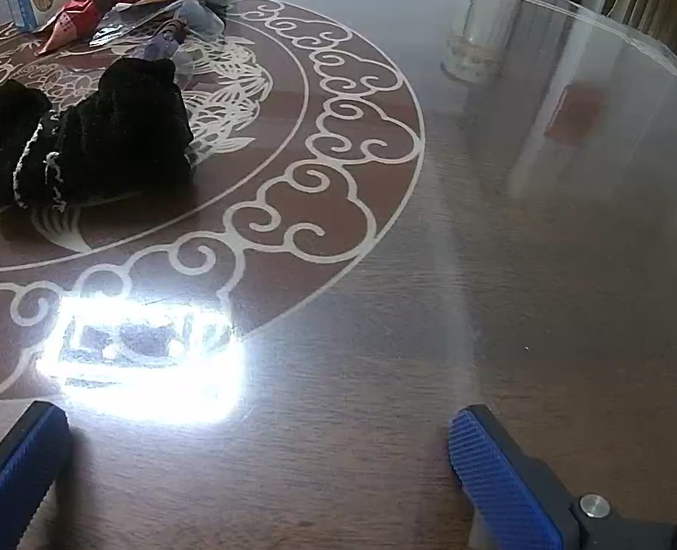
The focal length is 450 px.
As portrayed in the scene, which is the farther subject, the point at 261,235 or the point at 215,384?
the point at 261,235

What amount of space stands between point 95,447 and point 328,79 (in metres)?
0.213

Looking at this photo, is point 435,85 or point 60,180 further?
point 435,85

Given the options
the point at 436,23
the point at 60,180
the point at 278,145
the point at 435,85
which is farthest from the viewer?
the point at 436,23

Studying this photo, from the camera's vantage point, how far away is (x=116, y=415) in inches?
4.55

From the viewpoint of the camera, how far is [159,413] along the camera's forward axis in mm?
119

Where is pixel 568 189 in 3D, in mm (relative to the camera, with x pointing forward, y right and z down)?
(210, 120, -43)

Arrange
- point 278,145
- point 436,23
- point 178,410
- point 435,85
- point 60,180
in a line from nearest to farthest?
point 178,410
point 60,180
point 278,145
point 435,85
point 436,23

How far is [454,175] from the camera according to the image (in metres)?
0.199

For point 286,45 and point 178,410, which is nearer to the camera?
point 178,410

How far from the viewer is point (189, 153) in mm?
184

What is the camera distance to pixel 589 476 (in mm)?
125

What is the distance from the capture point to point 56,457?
0.095 metres

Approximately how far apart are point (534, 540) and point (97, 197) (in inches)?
7.16

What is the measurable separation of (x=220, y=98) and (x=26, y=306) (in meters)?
0.141

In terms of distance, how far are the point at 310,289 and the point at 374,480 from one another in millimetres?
66

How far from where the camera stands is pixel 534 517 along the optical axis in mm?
73

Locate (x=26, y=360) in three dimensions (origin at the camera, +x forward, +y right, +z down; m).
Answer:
(0.119, -0.099, 0.028)

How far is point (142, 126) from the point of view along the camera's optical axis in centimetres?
14.7

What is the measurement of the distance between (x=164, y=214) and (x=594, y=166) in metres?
0.230

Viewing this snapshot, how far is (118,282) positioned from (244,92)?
0.128 metres

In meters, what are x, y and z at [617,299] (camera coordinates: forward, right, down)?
(0.172, 0.124, 0.010)

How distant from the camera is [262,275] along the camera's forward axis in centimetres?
15.2
